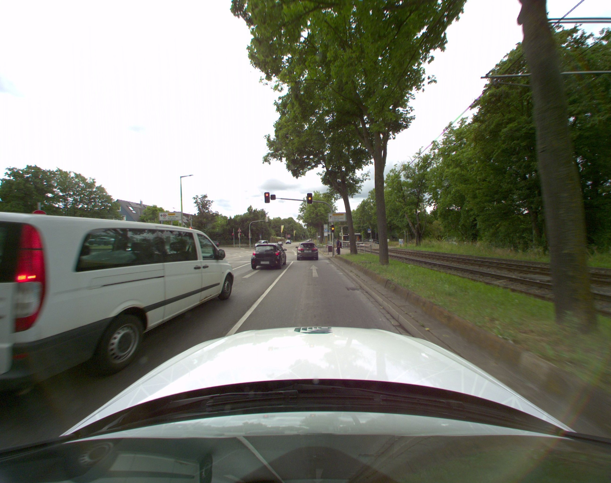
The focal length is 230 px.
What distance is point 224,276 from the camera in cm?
602

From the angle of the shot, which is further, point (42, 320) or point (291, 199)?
point (291, 199)

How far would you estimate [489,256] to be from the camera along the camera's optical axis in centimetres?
1584

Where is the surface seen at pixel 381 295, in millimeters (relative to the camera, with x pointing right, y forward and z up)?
(1830, 5804, -1378)

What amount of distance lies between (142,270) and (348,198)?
52.6ft

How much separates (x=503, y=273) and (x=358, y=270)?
628cm

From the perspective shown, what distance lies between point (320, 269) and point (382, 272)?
4.62 m

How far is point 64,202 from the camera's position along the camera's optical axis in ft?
116

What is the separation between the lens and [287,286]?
7644mm

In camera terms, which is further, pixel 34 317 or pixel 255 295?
pixel 255 295

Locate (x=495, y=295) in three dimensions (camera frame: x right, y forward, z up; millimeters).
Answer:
(3937, 4835, -1154)

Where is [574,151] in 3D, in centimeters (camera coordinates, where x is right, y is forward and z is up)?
(315, 272, 104)

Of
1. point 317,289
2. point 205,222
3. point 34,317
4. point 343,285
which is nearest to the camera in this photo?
point 34,317

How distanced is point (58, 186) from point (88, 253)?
4875cm

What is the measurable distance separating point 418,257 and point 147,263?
19.8 meters

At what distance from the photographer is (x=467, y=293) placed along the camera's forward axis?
4.91m

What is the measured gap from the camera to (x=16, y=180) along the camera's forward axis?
98.5 ft

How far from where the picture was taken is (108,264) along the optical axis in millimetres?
2542

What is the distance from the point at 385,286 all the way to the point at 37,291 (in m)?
6.46

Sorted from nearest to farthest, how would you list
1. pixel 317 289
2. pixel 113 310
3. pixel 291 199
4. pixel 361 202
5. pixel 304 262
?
1. pixel 113 310
2. pixel 317 289
3. pixel 304 262
4. pixel 291 199
5. pixel 361 202

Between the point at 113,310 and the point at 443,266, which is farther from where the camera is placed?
the point at 443,266

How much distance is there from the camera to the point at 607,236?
1248cm

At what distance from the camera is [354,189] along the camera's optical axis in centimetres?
1775
